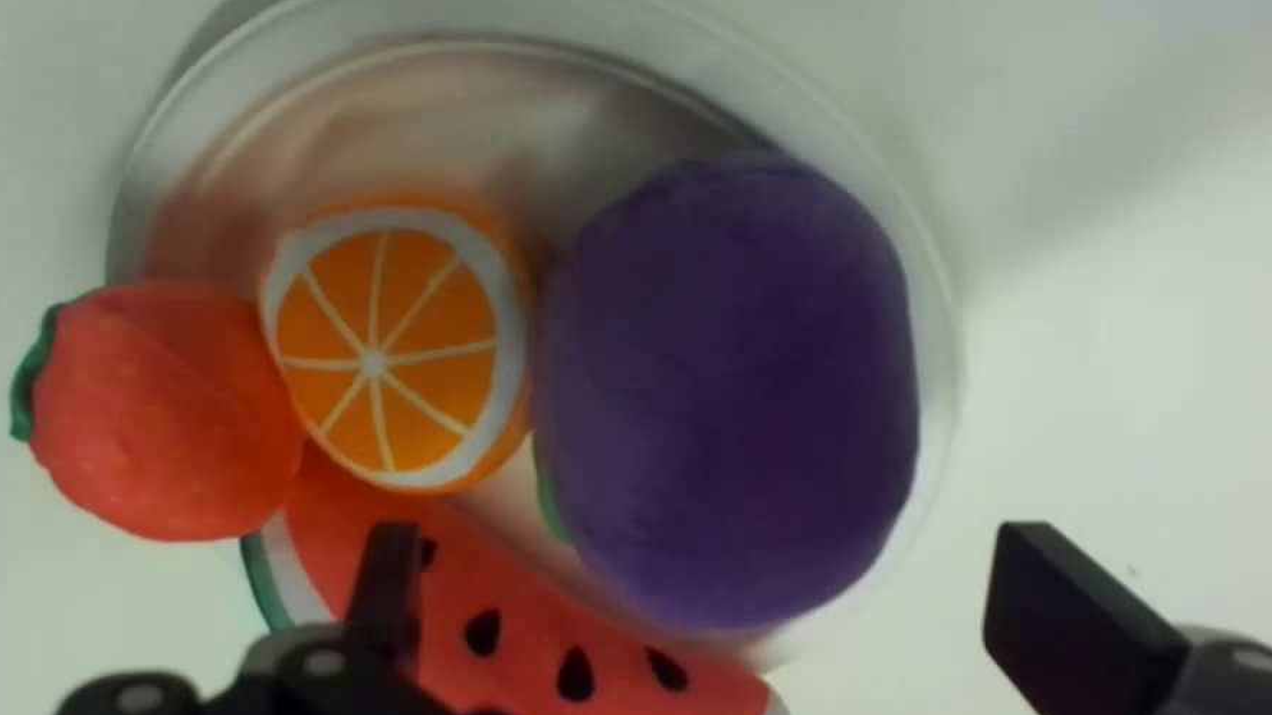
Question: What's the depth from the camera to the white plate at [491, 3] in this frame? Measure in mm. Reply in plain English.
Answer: The camera is separated from the white plate at [491, 3] by 186 millimeters.

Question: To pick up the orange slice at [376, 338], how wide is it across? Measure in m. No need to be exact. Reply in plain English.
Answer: The breadth of the orange slice at [376, 338] is about 0.05 meters.

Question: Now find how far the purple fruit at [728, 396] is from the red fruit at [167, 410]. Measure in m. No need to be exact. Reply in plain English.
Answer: The direct distance between the red fruit at [167, 410] and the purple fruit at [728, 396] works out to 0.10 meters.

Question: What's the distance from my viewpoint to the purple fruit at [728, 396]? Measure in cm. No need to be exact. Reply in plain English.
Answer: In this image, the depth of the purple fruit at [728, 396] is roughly 16 centimeters.

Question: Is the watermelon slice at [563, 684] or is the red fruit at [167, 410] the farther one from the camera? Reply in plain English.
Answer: Of the watermelon slice at [563, 684] and the red fruit at [167, 410], the one sitting further away is the watermelon slice.

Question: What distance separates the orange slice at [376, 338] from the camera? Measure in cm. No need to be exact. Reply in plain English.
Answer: In this image, the depth of the orange slice at [376, 338] is roughly 19 centimeters.

